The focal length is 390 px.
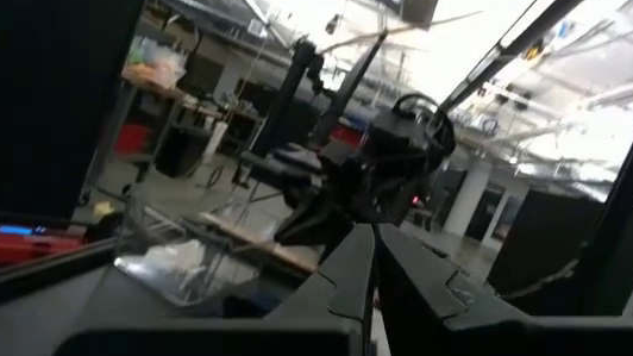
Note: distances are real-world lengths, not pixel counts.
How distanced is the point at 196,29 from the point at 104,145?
2.710 metres

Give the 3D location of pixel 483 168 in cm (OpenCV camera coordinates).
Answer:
(216.7, -12.4, 485.5)

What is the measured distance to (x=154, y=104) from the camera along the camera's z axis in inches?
130.54

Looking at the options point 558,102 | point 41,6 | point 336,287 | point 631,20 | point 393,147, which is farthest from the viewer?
point 558,102

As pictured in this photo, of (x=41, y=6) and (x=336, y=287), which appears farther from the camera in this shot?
(x=41, y=6)

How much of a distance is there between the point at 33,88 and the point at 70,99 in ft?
0.435

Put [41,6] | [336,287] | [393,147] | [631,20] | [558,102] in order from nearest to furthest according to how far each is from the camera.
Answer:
[336,287], [393,147], [41,6], [631,20], [558,102]

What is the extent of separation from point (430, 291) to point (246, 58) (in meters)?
5.377

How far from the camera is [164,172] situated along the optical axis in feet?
13.239

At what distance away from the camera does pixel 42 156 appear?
5.082 feet

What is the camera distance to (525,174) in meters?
4.729

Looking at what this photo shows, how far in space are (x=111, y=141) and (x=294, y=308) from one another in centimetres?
321.8

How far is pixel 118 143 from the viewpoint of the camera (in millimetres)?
3072

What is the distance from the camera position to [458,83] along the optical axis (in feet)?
15.365

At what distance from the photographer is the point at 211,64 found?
5.110 metres

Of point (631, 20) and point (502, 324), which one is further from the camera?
point (631, 20)

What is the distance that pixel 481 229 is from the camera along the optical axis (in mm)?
4830

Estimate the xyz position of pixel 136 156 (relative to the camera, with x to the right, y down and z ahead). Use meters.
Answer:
(-1.484, -0.179, 3.268)

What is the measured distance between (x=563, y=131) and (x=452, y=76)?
1531 millimetres

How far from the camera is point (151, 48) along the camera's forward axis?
2989 mm

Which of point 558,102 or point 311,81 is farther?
point 558,102

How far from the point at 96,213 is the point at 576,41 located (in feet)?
14.047

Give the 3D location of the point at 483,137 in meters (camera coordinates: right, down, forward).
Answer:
(2.166, -0.524, 4.845)
